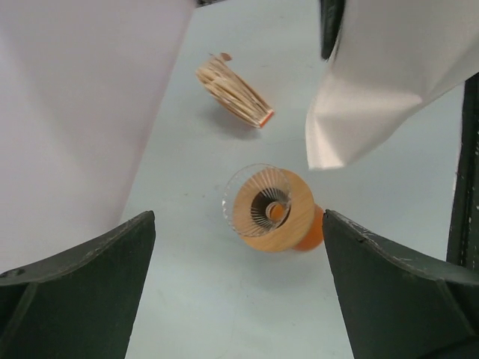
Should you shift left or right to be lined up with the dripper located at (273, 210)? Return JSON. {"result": "right"}
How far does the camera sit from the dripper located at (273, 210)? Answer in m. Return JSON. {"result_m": 0.429}
